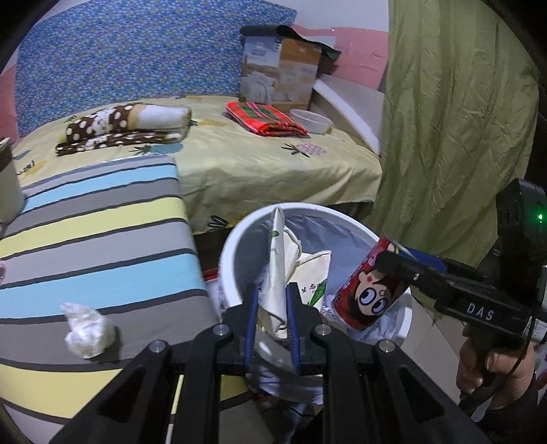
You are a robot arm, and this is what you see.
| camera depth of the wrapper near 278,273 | 0.119 m. |
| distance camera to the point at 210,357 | 0.062 m. |
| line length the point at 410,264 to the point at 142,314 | 0.220 m. |
